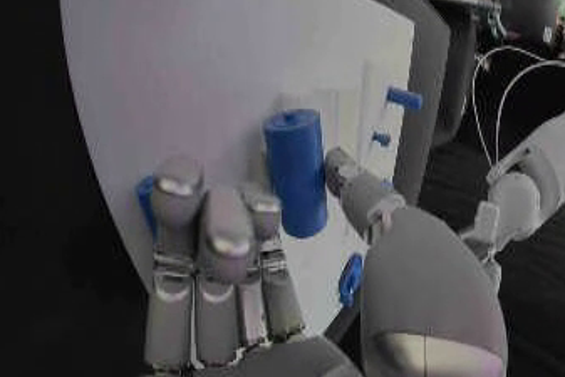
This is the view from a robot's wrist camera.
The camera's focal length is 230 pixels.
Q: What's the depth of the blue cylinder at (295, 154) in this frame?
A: 12 centimetres
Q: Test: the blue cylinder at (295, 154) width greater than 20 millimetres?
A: Yes
